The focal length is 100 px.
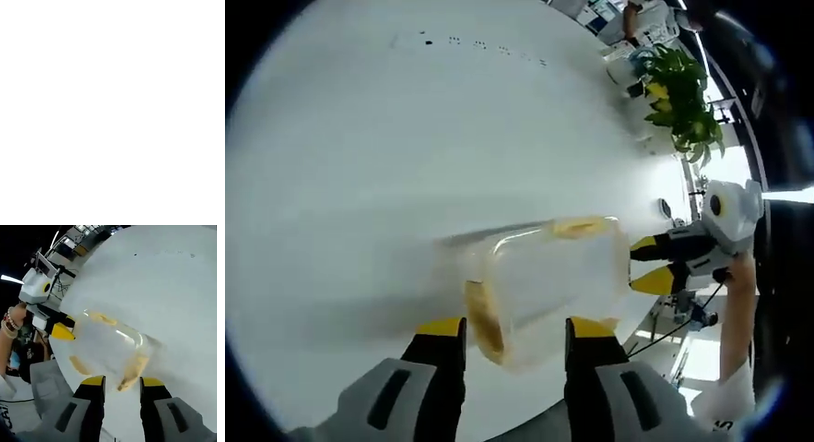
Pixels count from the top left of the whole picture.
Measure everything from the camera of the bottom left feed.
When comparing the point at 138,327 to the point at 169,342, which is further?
the point at 138,327

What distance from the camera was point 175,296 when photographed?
155mm

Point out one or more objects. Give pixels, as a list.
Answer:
- yellow latch (133, 371)
- grey chair (47, 385)
- beaded bracelet (9, 323)

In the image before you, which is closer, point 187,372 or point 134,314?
point 187,372

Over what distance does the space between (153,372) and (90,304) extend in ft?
0.977

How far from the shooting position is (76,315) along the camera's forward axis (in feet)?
1.273

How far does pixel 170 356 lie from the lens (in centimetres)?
14.2

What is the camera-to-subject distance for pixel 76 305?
1.373ft

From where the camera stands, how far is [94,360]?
0.261 metres

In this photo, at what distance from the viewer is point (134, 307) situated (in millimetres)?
215

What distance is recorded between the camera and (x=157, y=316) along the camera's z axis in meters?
0.176

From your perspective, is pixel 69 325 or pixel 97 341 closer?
pixel 69 325

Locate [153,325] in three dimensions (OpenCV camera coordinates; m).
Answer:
(0.090, -0.017, 0.178)

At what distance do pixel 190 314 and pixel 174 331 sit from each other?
5.0 cm

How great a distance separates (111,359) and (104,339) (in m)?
0.058

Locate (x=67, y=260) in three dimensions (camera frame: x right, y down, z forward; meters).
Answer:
(-2.273, -3.723, 3.576)

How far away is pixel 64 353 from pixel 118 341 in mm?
286

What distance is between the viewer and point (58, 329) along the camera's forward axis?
16.8 centimetres
